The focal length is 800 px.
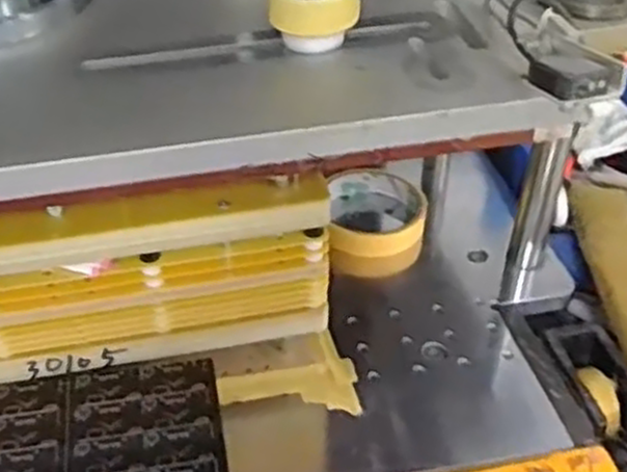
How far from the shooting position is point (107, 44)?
446mm

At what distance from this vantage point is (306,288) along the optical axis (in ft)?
1.536

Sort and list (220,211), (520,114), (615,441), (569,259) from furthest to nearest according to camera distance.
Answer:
(569,259) → (615,441) → (220,211) → (520,114)

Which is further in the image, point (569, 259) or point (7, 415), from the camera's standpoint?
point (569, 259)

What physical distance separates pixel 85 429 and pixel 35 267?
92mm

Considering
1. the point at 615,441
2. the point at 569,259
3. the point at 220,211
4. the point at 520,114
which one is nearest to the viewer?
the point at 520,114

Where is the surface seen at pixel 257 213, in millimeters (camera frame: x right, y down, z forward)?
(-30, -12, 430)

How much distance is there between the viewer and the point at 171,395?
0.441 m

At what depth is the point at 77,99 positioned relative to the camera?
1.303ft

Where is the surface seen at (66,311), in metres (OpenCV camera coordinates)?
(-0.137, 0.042, 0.436)

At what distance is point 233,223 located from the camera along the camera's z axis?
430 millimetres

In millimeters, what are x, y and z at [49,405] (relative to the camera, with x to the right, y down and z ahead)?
(-147, 94, 433)

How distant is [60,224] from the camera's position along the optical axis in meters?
0.419

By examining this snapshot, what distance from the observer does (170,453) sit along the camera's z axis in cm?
41.3

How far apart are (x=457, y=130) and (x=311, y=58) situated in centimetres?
8.8

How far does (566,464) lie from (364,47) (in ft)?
0.847

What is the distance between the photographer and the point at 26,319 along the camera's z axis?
435 mm

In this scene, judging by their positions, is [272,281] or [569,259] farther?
[569,259]

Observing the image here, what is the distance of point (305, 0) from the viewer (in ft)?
1.373

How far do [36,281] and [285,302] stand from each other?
0.467 feet

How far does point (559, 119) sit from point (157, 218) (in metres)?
0.207

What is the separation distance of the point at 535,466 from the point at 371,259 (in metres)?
0.203
